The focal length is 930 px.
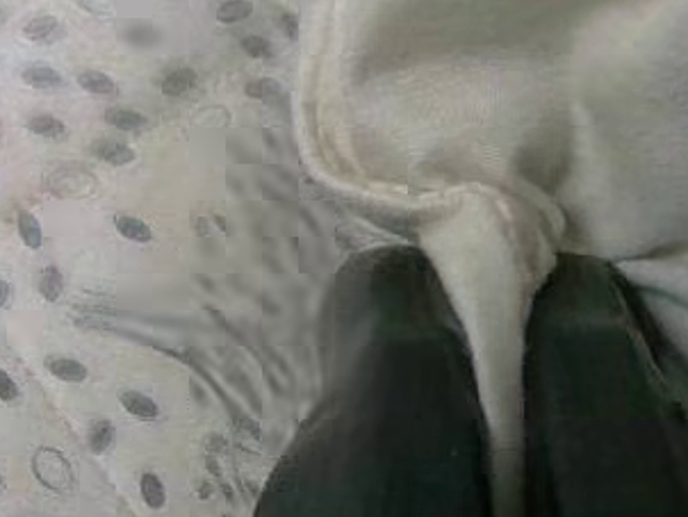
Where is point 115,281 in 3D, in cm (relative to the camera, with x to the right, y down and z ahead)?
(-5.4, 0.5, 22.1)

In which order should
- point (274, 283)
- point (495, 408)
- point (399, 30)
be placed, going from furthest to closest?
point (274, 283) → point (399, 30) → point (495, 408)

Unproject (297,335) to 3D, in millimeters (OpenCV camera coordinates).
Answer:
(-11, 18, 218)

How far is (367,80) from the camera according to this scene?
9.0 centimetres

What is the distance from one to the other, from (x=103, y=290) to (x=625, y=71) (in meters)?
0.165

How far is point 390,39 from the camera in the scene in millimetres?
88

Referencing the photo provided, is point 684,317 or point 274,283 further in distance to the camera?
point 274,283

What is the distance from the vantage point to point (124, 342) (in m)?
0.221

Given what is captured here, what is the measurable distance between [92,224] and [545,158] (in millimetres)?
160

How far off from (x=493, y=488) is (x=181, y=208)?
0.168m

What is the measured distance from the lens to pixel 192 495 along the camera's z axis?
219mm

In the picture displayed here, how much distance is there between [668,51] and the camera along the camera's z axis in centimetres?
7.6

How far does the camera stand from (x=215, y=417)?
0.219 meters

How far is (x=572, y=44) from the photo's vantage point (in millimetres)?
83

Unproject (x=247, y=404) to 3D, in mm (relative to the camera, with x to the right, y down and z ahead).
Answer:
(-23, 34, 219)

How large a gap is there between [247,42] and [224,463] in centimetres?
10.0

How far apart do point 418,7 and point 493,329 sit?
0.034 metres

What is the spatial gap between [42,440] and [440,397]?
18.0 cm

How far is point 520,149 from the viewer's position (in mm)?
82

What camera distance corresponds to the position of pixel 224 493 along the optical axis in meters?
0.219

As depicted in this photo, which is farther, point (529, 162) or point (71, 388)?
point (71, 388)

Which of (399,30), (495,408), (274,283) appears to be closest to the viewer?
(495,408)

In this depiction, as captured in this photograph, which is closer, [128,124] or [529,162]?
[529,162]
